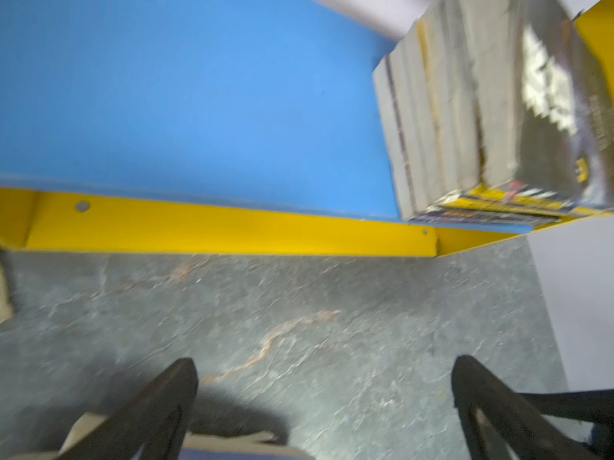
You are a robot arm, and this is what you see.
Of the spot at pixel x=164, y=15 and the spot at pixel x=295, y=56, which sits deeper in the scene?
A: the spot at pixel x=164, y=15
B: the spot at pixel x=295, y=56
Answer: B
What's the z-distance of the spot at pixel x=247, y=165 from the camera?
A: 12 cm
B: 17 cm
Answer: B
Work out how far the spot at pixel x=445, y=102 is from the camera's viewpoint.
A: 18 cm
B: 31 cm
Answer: A
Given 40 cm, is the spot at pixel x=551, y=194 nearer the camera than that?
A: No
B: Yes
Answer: B
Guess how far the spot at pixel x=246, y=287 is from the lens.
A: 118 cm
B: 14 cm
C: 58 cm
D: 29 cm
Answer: D
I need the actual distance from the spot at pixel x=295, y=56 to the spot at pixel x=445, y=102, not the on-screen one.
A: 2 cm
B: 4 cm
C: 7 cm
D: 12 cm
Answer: D
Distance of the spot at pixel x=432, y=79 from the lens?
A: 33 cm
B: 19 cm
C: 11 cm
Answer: B
